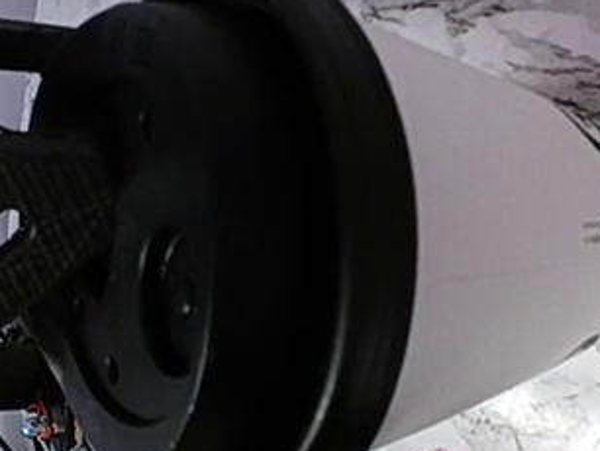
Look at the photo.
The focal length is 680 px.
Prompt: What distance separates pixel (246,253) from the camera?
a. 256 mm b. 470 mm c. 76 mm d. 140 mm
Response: c

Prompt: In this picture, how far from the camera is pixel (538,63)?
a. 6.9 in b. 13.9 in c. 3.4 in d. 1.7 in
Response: a

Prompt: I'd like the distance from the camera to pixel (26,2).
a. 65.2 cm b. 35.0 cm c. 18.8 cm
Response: a

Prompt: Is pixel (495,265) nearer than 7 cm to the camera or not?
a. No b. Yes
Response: a

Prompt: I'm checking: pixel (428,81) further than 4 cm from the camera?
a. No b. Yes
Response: b

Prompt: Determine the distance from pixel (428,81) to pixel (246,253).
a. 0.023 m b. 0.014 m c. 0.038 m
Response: c

